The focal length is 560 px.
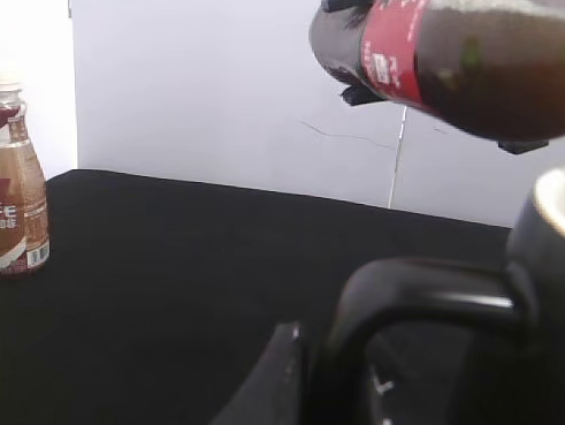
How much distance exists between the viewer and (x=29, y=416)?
325 millimetres

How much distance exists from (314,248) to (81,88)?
36.3 cm

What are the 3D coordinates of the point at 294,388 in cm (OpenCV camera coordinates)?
(0.2, 2.8, 8.9)

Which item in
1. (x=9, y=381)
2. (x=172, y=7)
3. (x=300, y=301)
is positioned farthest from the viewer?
(x=172, y=7)

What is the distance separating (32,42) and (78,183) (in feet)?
0.521

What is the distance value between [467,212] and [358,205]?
0.139 metres

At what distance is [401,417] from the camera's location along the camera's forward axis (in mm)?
81

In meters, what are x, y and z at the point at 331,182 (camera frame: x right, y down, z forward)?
(0.063, -0.038, 0.715)

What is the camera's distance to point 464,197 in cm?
70.0

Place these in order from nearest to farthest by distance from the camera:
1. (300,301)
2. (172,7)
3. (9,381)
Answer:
(9,381)
(300,301)
(172,7)

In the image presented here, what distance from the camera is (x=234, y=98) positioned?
0.692 metres

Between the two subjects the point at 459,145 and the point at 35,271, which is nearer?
the point at 35,271

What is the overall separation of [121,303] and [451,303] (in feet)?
1.295

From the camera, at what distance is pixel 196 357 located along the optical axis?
1.273 ft

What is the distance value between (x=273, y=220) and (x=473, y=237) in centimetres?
23.3

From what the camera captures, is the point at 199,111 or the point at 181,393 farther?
the point at 199,111

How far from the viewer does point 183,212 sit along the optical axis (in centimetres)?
62.4

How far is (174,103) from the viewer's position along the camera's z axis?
27.70 inches

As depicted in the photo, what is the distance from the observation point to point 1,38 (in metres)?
0.572

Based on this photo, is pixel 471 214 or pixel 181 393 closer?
pixel 181 393

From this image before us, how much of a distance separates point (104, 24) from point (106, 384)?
0.471 metres

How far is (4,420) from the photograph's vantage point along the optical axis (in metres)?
0.320

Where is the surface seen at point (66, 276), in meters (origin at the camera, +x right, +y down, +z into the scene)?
(-0.175, 0.052, 0.472)
